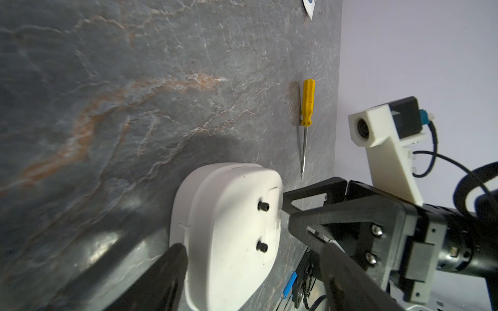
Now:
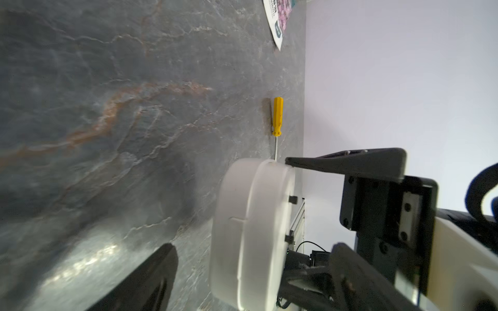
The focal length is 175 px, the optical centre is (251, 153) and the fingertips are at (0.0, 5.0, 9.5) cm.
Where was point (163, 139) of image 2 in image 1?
[163, 153]
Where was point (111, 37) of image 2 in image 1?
[74, 22]
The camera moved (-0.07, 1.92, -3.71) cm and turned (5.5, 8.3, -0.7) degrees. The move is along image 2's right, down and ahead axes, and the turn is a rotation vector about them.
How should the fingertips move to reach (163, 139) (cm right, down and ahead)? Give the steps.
In image 1: (163, 153)
Lens distortion: small
Without the rotation = (163, 153) rotated by (-5.5, -8.3, 0.7) degrees = (128, 169)
Shift in x = 128 − 163 = -35 px
Pixels from centre = 128 − 251 = -123 px
Depth = (focal length × move right − pixels from centre × move ahead) ÷ shift = (175 × (-0.07) − (-123) × (-3.71)) ÷ (-35) = (-12.25 − 456.33) ÷ (-35) = -468.58 ÷ (-35) = 13.4 cm
Right of the camera = (x − centre x) × depth ÷ focal length = (163 − 251) × 13.4 ÷ 175 = -6.7 cm
Down from the camera = (y − centre y) × depth ÷ focal length = (139 − 153) × 13.4 ÷ 175 = -1.1 cm
From the fingertips = (right, down, depth) − fingertips = (-6.7, -1.1, 13.4) − (0.0, 5.0, 9.5) = (-6.7, -6.1, 3.9) cm
Is that point where the fingertips would close? no
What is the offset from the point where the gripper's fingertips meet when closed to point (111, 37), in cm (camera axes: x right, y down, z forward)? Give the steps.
In image 1: (74, 22)
Lens distortion: small
Without the rotation = (74, 22) rotated by (-5.5, -8.3, 0.7) degrees = (32, 24)
Shift in x = 32 − 111 = -79 px
Pixels from centre = 32 − 251 = -219 px
Depth = (focal length × move right − pixels from centre × move ahead) ÷ shift = (175 × (-0.07) − (-219) × (-3.71)) ÷ (-79) = (-12.25 − 812.49) ÷ (-79) = -824.74 ÷ (-79) = 10.4 cm
Right of the camera ≈ -8.3 cm
Down from the camera ≈ -6.5 cm
From the fingertips = (right, down, depth) − fingertips = (-8.3, -6.5, 10.4) − (0.0, 5.0, 9.5) = (-8.3, -11.5, 0.9) cm
Is that point where the fingertips would close? no
